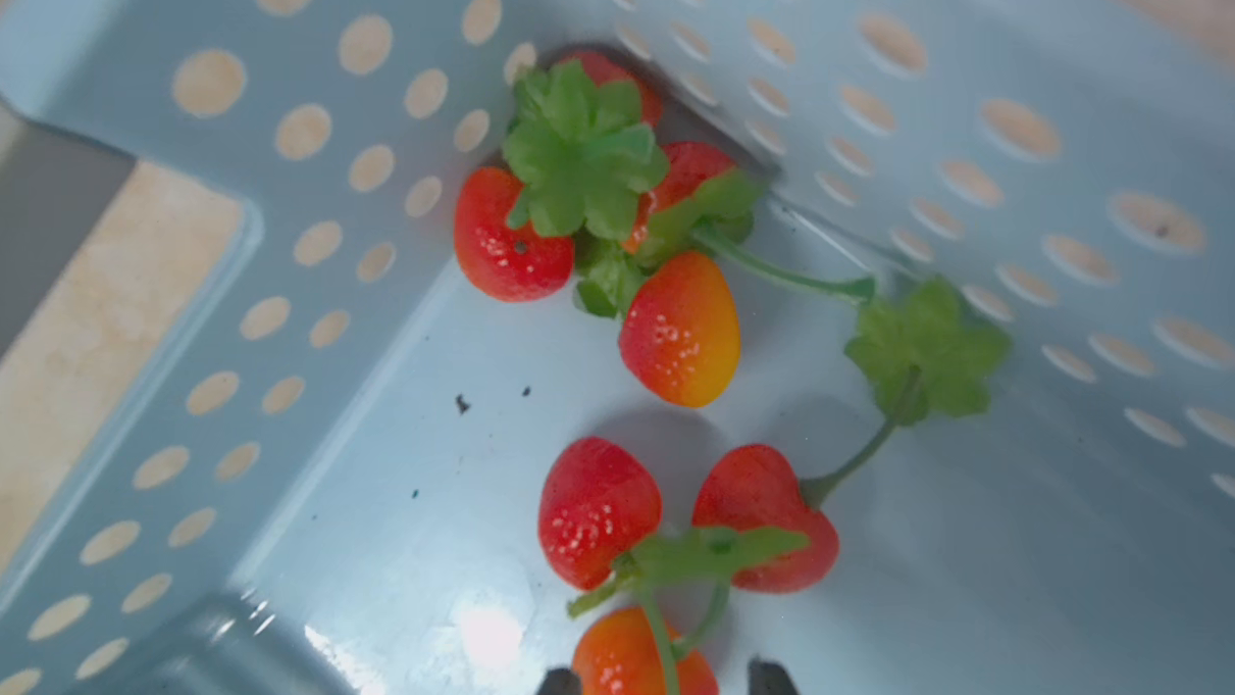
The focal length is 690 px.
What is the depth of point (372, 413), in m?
0.146
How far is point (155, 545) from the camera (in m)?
0.121
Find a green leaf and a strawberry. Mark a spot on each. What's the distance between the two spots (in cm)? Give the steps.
Green leaf: pixel (582, 152), depth ≈ 11.3 cm
Strawberry: pixel (514, 262), depth ≈ 12.7 cm
Difference across the image ≈ 2.2 cm
Depth difference = 12.7 - 11.3 = 1.4 cm
Total distance = √(difference across the image² + depth difference²) = √(2.2² + 1.4²) = 2.6 cm
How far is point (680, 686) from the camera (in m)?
0.119
